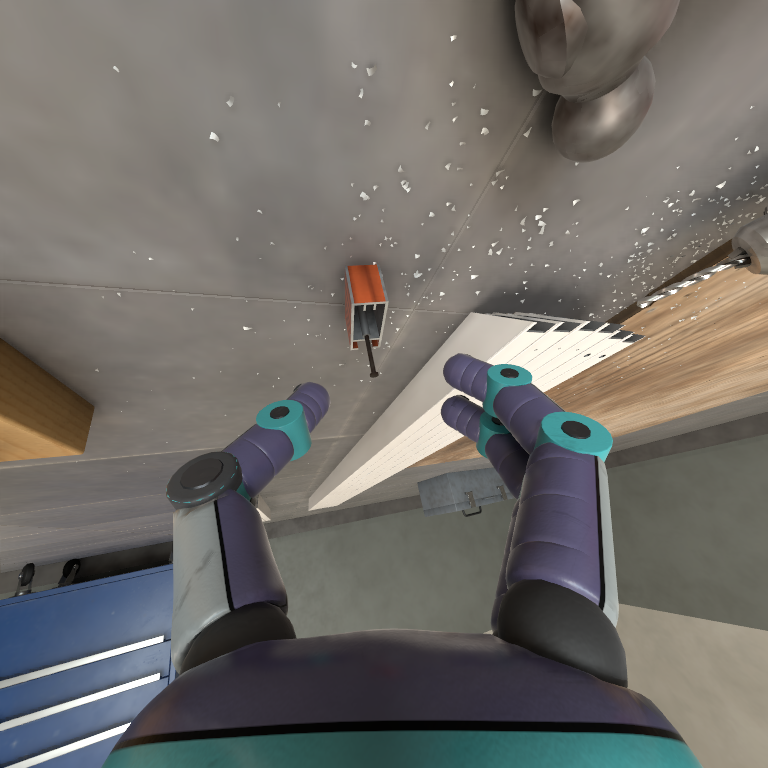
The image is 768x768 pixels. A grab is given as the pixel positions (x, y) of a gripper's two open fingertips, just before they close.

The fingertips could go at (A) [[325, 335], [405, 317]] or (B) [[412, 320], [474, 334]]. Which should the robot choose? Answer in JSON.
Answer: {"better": "A", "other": "misses"}

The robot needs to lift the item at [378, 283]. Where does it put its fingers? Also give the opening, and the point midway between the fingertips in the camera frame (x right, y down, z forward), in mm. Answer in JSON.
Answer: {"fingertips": [[327, 323], [402, 317]], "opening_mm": 41, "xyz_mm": [-10, -35, 159]}

